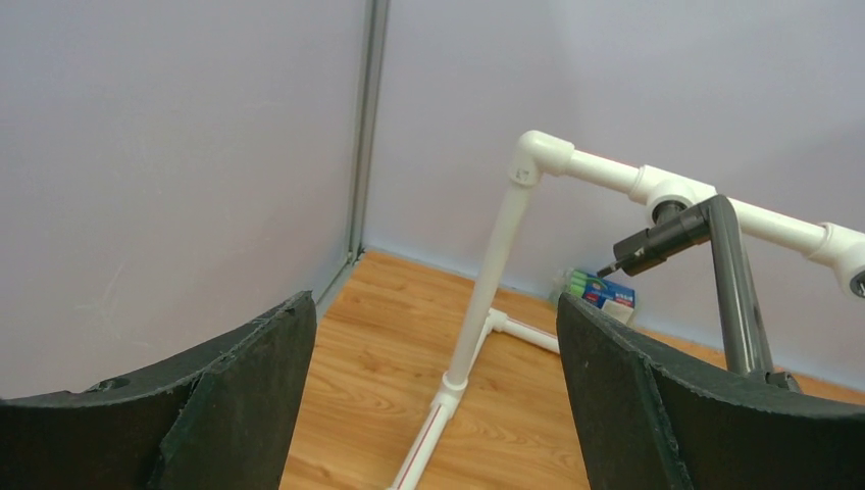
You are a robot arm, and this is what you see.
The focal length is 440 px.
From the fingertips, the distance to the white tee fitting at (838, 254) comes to thirty-seven centimetres.
